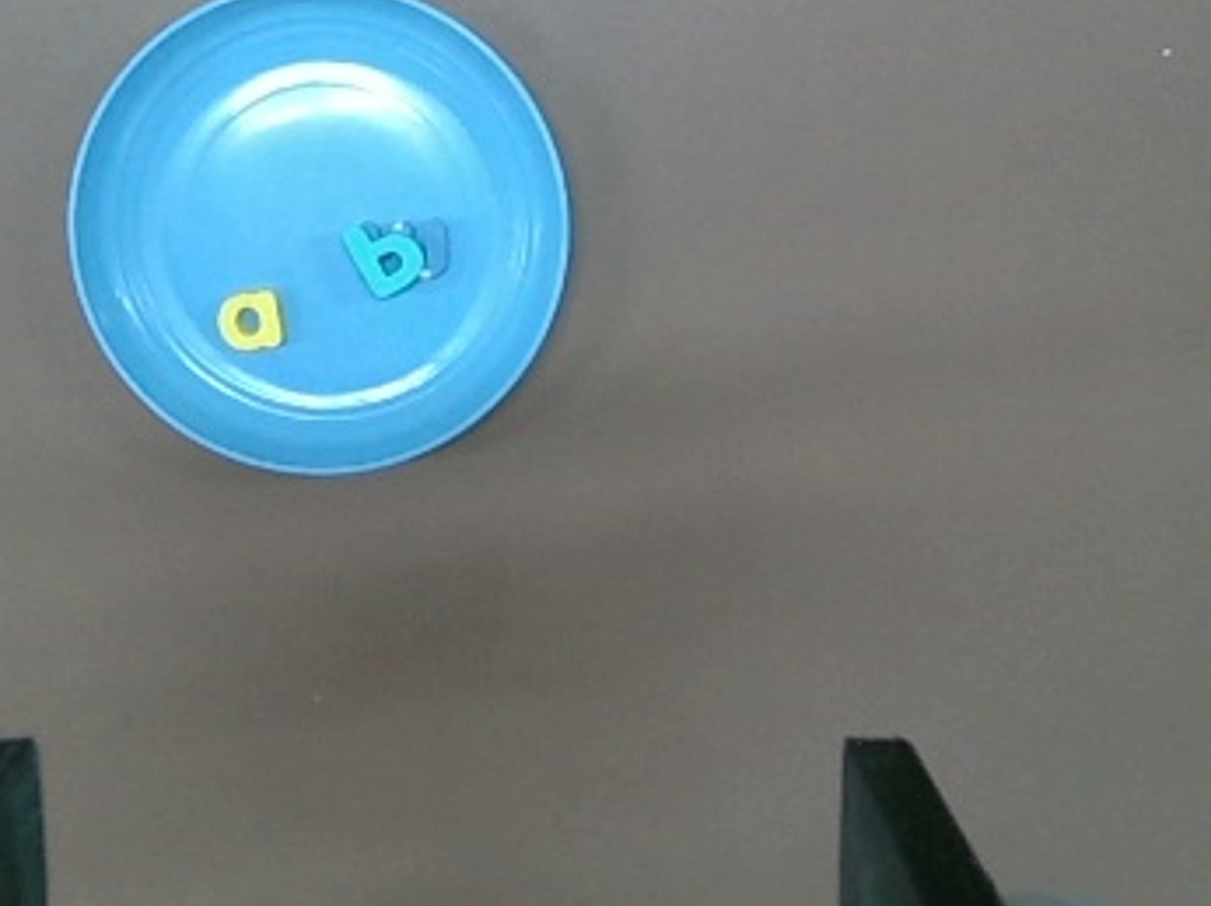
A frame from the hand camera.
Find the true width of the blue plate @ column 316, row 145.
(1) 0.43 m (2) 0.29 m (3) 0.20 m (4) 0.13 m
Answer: (3)
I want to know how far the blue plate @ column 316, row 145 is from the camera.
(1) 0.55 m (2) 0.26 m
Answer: (1)
